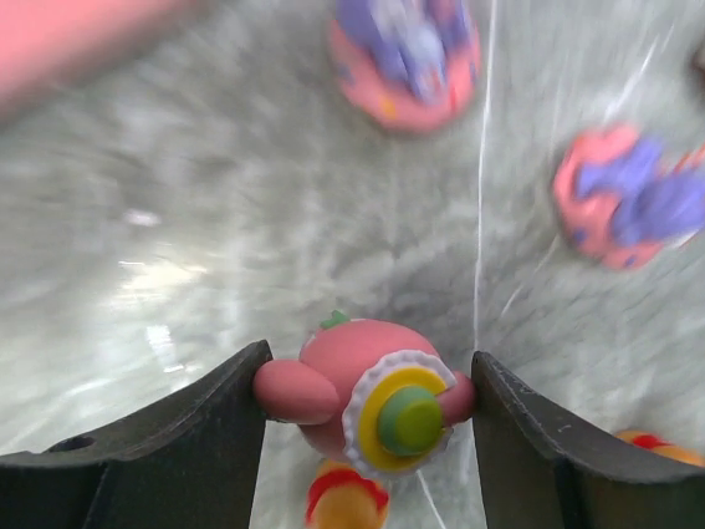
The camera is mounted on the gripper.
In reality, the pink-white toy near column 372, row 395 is 0.048m wide.
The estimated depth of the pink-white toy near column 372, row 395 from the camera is 0.121m.
